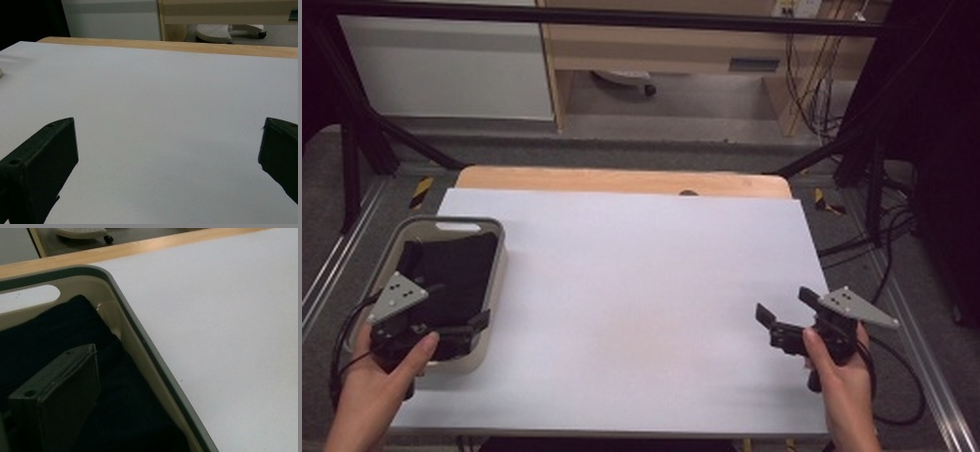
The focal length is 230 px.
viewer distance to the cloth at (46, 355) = 9.1 inches
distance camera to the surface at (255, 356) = 10.9 inches
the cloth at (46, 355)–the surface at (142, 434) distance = 5.3 inches
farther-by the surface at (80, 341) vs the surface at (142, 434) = 3.8 inches
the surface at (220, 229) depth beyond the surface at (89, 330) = 12.9 inches
